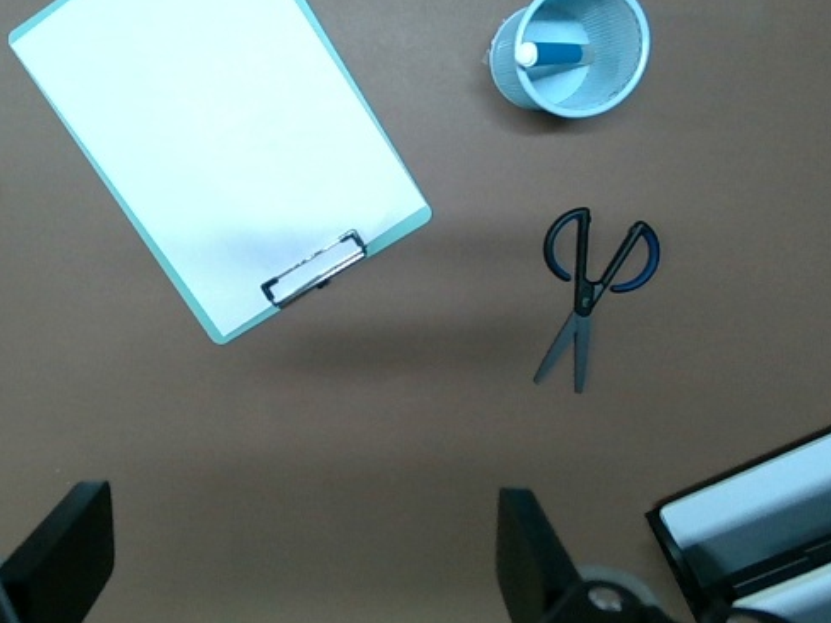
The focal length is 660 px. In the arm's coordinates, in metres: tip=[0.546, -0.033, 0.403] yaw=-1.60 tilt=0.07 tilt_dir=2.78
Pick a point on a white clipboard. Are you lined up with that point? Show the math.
White clipboard: at (189, 67)
Where the gripper would land: (347, 251)
Gap right in the image ≈ -0.126 m
Gap up in the image ≈ 0.152 m
Image right, in the arm's axes = (cos(yaw), sin(yaw)) = (cos(-1.60), sin(-1.60)) = (-0.029, -1.000)
Image up, in the arm's axes = (-sin(yaw), cos(yaw)) = (1.000, -0.029)
Move = gap right × image right + gap up × image up = -0.126 × (-0.029, -1.000) + 0.152 × (1.000, -0.029) = (0.156, 0.122) m
Goal = tip + move = (0.546, -0.033) + (0.156, 0.122) = (0.702, 0.089) m
Distance to move = √(0.156² + 0.122²) = 0.198 m
Lined up (within 0.02 m)? 0.198 ≥ 0.02, so no
